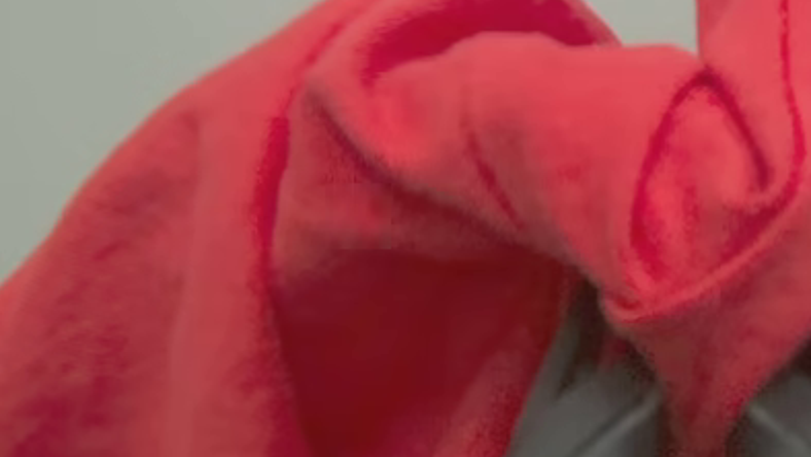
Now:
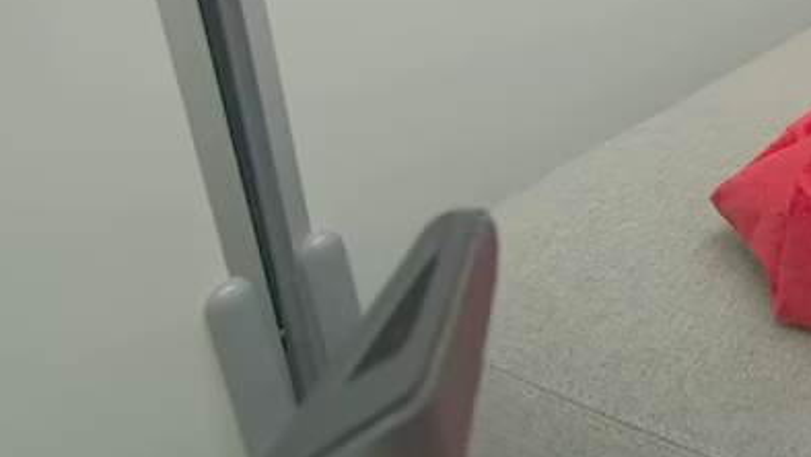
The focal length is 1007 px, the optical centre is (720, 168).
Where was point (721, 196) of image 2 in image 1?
out of view
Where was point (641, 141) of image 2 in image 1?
out of view
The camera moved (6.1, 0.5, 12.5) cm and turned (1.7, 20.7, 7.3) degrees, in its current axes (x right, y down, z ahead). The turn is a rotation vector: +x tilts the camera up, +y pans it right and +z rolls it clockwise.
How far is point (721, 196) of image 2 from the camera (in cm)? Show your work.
Match in image 1: out of view, so can't triangulate
Depth by eye ≈ 47.5 cm
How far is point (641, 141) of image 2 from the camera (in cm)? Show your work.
Match in image 1: out of view, so can't triangulate
Depth by eye ≈ 64.0 cm
